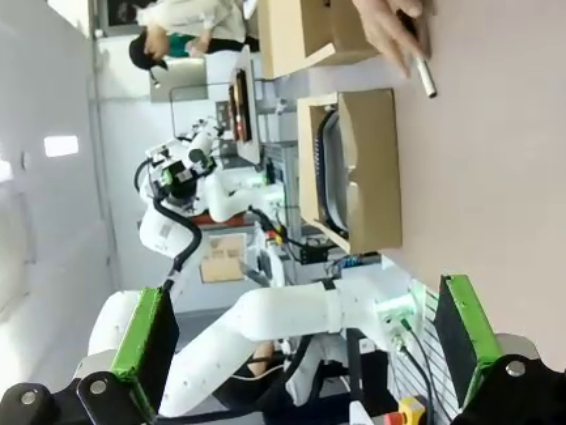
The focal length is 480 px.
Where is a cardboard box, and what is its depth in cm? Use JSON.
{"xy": [367, 113], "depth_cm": 67.0}
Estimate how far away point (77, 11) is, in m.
4.618
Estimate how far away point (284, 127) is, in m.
3.234
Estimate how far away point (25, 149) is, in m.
3.290
